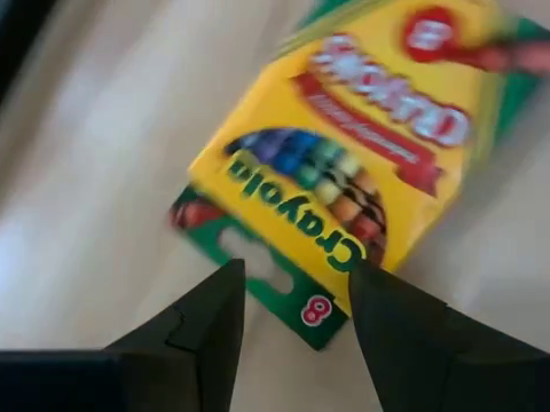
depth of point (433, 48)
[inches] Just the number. 4.1
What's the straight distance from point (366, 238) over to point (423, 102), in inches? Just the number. 1.6
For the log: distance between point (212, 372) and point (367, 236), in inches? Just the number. 2.2
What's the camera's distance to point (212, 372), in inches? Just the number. 2.7
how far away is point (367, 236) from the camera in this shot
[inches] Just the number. 4.1
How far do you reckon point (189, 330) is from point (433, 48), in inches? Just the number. 3.9
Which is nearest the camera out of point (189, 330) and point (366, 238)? point (189, 330)
